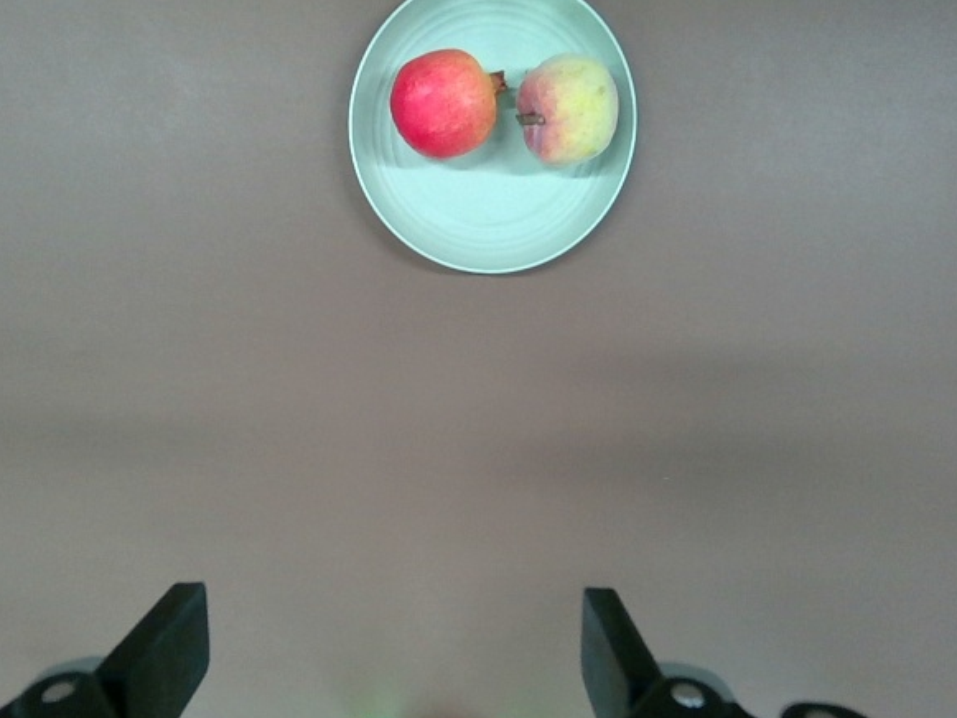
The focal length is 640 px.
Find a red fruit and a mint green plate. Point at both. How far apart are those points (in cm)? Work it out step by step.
Red fruit: at (443, 96), depth ≈ 44.6 cm
Mint green plate: at (488, 211), depth ≈ 53.2 cm
Difference across the image ≈ 7.1 cm
Depth difference = 53.2 - 44.6 = 8.6 cm
Total distance = sqrt(difference across the image^2 + depth difference^2) = sqrt(7.1^2 + 8.6^2) = 11.2 cm
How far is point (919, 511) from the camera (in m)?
0.604
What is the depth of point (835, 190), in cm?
52.9
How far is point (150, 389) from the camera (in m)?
0.580
